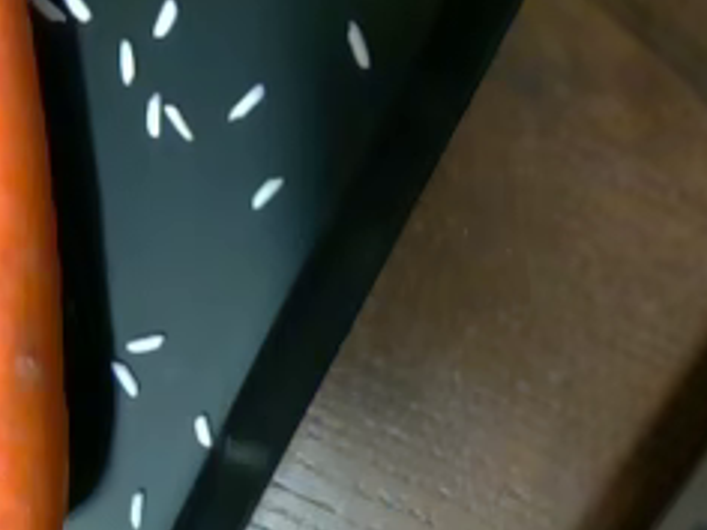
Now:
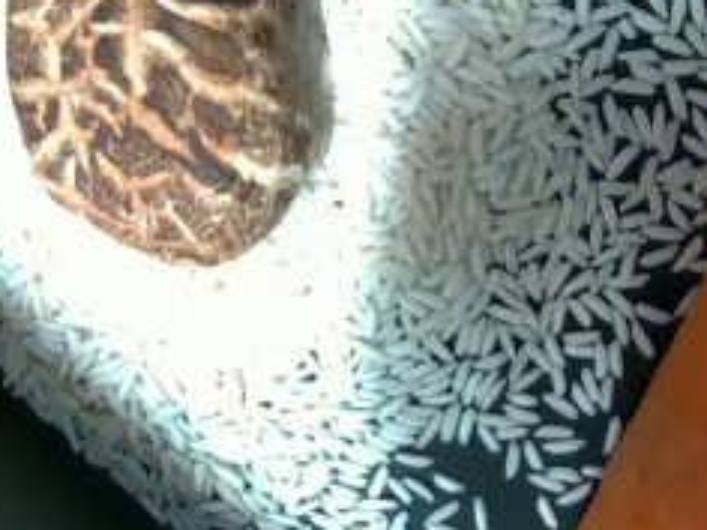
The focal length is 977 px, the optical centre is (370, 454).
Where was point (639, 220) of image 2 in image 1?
out of view
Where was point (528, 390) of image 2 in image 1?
out of view
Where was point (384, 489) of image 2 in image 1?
out of view
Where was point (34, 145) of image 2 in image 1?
out of view
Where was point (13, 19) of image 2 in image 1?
out of view
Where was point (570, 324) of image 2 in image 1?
out of view
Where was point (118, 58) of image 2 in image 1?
out of view
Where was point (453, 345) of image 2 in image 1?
out of view
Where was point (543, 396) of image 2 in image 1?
out of view
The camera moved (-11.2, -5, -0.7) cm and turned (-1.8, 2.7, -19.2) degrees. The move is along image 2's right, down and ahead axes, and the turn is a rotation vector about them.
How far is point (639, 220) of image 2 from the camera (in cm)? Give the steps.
In image 1: out of view, so can't triangulate
Estimated depth ~ 15.7 cm
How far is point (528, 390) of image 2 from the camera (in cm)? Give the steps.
In image 1: out of view, so can't triangulate
Estimated depth ~ 16.6 cm
